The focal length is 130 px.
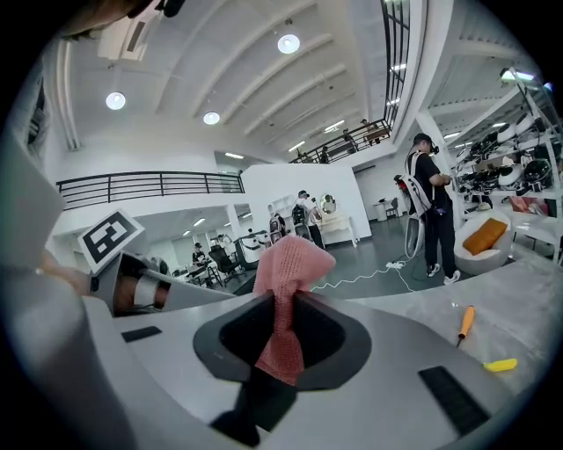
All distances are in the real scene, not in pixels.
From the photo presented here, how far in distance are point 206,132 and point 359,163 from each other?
19.732 feet

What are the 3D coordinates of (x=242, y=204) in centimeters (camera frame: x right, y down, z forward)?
(-168.1, -88.2, 508.2)

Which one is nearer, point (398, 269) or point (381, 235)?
point (398, 269)

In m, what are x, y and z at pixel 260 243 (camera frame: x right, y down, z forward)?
(-0.823, 0.567, 4.494)

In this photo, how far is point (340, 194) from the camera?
3452mm

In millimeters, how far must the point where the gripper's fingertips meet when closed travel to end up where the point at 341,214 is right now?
3651

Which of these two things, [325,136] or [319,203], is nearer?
[319,203]

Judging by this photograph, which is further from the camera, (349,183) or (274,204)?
(274,204)

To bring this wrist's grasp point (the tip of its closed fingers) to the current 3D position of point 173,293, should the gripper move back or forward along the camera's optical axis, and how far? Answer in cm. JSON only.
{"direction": "back", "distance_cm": 2.3}

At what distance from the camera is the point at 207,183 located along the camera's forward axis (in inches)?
161.75

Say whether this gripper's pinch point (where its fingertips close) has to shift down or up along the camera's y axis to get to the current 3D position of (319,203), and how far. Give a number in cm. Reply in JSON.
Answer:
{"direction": "up", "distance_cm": 72.8}

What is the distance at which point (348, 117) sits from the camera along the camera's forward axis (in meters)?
5.586

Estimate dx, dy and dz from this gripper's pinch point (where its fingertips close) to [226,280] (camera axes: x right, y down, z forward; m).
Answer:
(-1.547, 1.396, 3.128)

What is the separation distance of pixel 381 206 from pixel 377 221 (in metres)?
0.608

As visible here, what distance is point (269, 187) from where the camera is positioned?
14.708 feet

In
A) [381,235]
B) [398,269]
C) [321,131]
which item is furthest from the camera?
[321,131]

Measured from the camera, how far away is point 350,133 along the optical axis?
422.4 centimetres

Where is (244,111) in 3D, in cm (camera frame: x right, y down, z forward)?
(-170.7, -485.1, 440.7)

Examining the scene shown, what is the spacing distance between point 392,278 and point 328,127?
766.4cm

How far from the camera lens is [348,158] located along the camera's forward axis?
14.099ft

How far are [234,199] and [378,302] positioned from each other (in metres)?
5.164

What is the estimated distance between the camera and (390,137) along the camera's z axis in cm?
326.8

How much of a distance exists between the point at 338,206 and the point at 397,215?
287.8 centimetres

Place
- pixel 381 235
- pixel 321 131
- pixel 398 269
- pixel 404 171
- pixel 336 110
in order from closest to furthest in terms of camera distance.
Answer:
pixel 398 269, pixel 381 235, pixel 404 171, pixel 336 110, pixel 321 131

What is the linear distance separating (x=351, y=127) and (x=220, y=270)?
8.676 m

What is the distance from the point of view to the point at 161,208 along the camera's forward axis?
2.863 metres

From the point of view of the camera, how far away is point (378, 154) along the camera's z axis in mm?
3745
